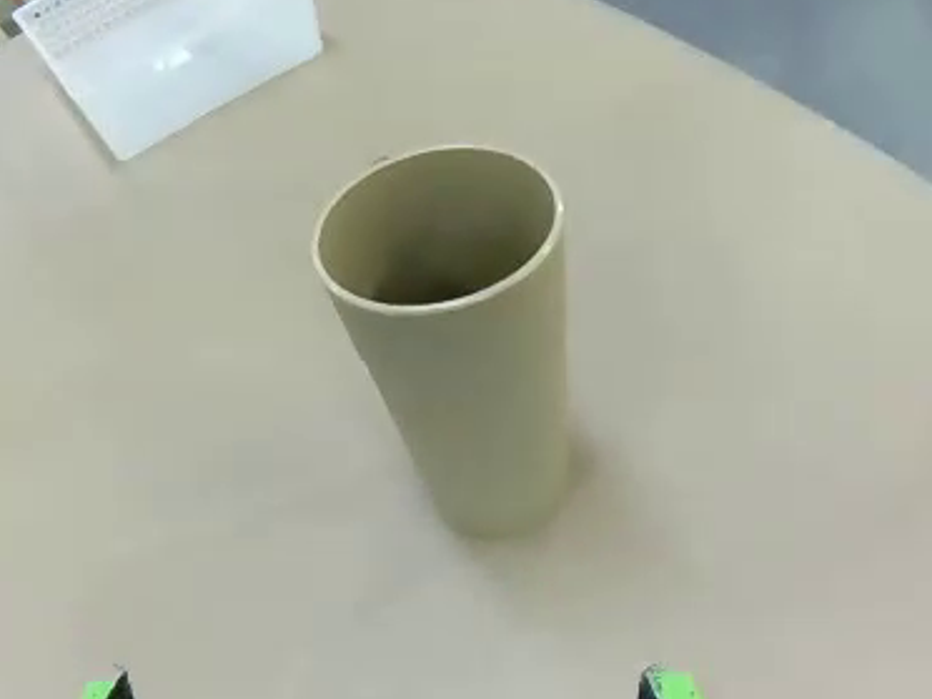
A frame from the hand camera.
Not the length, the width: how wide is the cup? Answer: approx. 3.0 in
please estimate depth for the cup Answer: approx. 11.7 in
